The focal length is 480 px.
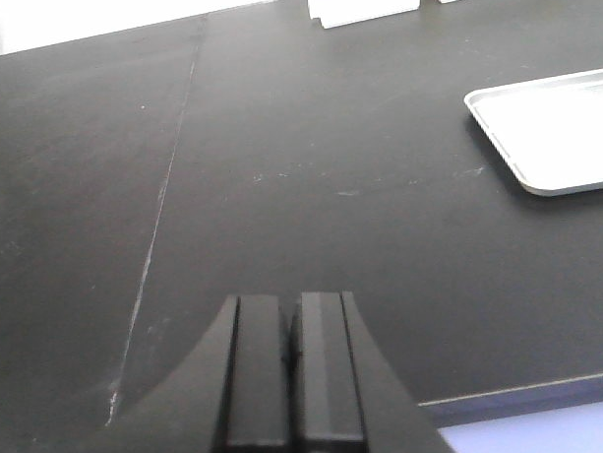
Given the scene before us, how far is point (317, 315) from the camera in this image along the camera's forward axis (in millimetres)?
103

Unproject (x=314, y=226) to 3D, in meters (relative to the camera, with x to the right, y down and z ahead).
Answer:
(0.009, 0.000, 0.339)

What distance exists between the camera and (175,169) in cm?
43.0

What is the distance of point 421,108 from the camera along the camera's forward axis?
17.22 inches

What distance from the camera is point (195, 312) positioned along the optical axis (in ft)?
0.973

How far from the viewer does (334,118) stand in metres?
0.452

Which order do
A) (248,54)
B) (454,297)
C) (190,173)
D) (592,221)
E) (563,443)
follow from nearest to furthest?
1. (563,443)
2. (454,297)
3. (592,221)
4. (190,173)
5. (248,54)

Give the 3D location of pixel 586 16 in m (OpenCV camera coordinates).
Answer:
(0.320, -0.236, 0.538)

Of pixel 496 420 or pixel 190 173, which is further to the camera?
pixel 190 173

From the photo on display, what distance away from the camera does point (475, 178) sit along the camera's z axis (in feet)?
1.142

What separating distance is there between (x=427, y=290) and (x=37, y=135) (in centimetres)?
47.5

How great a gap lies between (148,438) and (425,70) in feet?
1.613

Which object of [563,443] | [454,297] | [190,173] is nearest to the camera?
[563,443]

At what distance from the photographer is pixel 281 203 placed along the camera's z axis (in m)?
0.365

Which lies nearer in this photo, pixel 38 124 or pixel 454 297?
pixel 454 297

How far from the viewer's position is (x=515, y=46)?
0.502 m

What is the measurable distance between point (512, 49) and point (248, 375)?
51.3cm

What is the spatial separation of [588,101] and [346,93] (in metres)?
0.212

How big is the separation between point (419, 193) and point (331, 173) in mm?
73

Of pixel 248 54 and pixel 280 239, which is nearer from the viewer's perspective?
pixel 280 239

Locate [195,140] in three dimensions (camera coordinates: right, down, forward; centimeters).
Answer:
(-10.4, -8.5, 46.7)

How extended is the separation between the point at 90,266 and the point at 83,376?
0.314 feet

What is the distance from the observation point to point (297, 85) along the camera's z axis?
52.3cm
